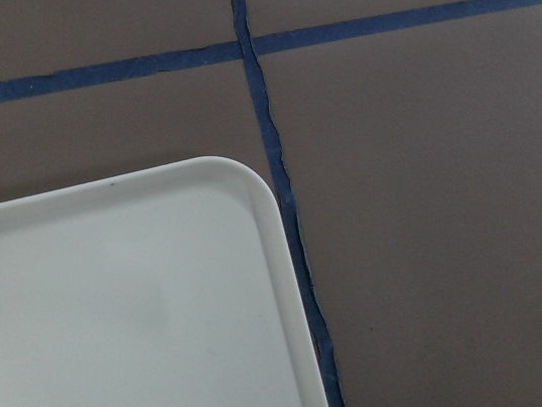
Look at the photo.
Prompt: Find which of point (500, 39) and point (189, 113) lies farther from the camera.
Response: point (500, 39)

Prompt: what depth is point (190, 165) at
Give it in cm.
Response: 22.9

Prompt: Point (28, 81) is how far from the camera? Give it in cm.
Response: 22.1

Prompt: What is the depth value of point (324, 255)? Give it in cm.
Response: 25.4

